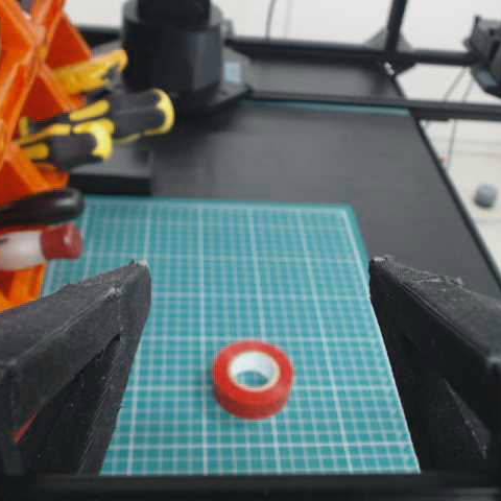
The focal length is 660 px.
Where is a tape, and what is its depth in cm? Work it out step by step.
Location: (248, 402)
Edges: (213, 380), (292, 380)
Apparent span = 292 - 213 = 79 px
Physical span ≈ 5.8 cm
Distance = focal length · physical span / apparent span = 660 · 5.8 / 79 = 48.5 cm
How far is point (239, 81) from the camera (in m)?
0.852
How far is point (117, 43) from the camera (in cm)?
93.8
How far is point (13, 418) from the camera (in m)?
0.091
